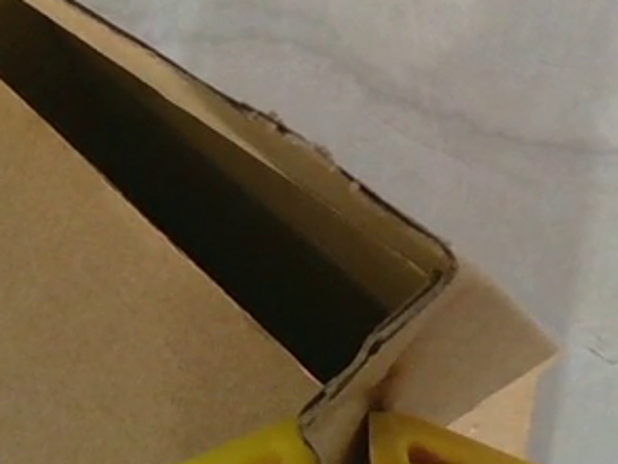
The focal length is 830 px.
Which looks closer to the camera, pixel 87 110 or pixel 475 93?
pixel 87 110

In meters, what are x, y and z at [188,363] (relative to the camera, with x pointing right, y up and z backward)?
(-0.016, -0.018, -0.116)

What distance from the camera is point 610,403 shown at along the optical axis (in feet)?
0.82

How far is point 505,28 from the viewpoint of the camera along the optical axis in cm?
33.2

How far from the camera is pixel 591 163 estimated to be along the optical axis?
29.1cm

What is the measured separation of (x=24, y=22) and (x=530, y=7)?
229mm

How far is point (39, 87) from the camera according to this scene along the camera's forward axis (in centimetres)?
17.3

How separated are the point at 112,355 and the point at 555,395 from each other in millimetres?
174

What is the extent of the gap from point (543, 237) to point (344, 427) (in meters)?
0.21

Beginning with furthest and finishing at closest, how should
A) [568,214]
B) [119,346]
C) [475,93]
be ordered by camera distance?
1. [475,93]
2. [568,214]
3. [119,346]

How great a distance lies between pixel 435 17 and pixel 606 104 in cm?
8.4

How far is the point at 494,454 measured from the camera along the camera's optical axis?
0.268 feet

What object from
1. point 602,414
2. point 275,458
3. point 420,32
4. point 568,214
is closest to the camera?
point 275,458

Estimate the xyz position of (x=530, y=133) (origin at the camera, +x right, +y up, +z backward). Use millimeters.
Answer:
(82, 37, -304)

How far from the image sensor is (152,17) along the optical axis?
1.285 feet

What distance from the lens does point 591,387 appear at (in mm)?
255

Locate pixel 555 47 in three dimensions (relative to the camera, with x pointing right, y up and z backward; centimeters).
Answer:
(9.8, 7.3, -32.1)

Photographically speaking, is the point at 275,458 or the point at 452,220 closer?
the point at 275,458

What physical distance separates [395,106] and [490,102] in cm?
3.7

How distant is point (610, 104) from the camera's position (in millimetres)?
301

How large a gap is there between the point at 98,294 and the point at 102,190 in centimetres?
1.7

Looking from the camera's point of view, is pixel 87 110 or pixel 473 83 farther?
pixel 473 83

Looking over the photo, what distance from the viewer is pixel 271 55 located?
14.14 inches
